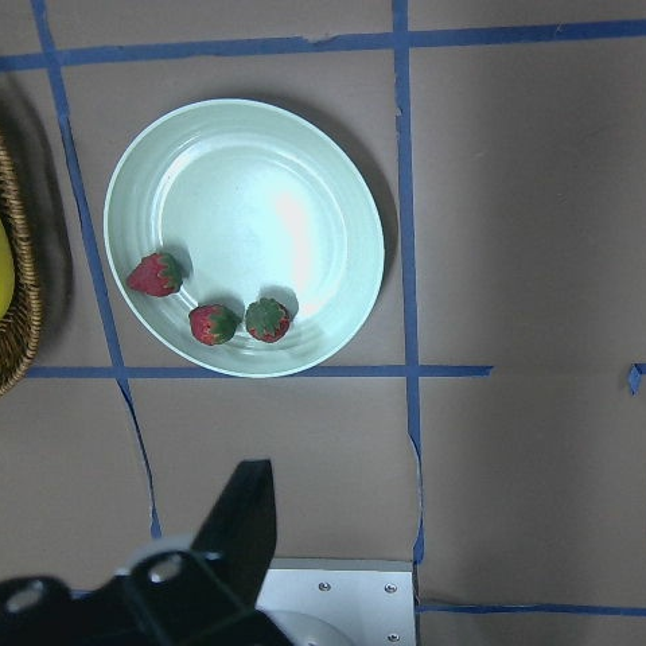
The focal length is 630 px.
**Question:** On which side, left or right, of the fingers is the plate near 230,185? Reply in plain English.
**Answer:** I'd say left.

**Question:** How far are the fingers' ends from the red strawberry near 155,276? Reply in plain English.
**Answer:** approx 34.9 cm

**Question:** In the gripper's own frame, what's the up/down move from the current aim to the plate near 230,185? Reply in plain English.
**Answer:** 7.3 cm up in the tool frame.

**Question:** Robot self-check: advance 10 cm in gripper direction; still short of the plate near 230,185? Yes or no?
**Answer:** Yes

